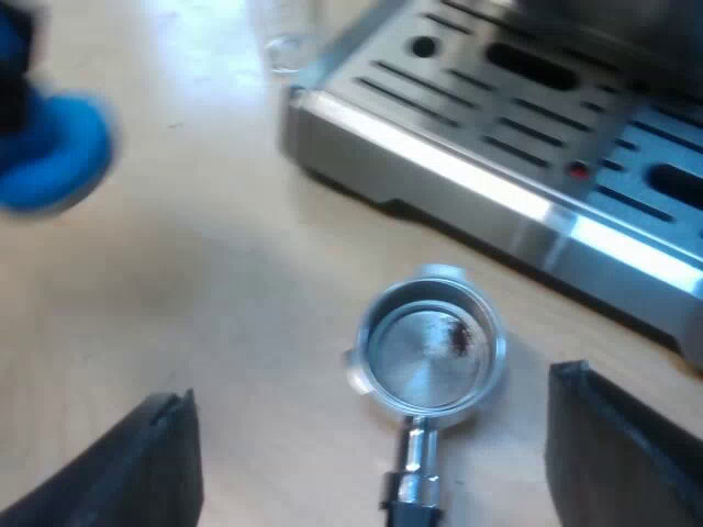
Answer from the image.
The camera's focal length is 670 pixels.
Which would the camera see as farther away: the spot at pixel (349, 497) or the spot at pixel (274, 268)?
spot at pixel (274, 268)
Measure how far the spot at pixel (349, 497) and the spot at pixel (359, 337) are from each other. [centimetres] Leave out the unit.
8
Compare the depth of the spot at pixel (359, 337) and the spot at pixel (248, 435); which is closer to the camera?
spot at pixel (359, 337)
how far apart the spot at pixel (274, 268) and the spot at pixel (576, 509)
[centimetres] Leave out the unit.
28
From the camera's point of view, is the spot at pixel (536, 415) or the spot at pixel (316, 242) farther away?
spot at pixel (316, 242)
How far does the spot at pixel (576, 509) lie from the point of view of this shot, in centimetres? Leave out the unit.
10
Can you estimate how far the spot at pixel (316, 242) is from the spot at pixel (536, 415), in centimetres? Leave out the unit.
15
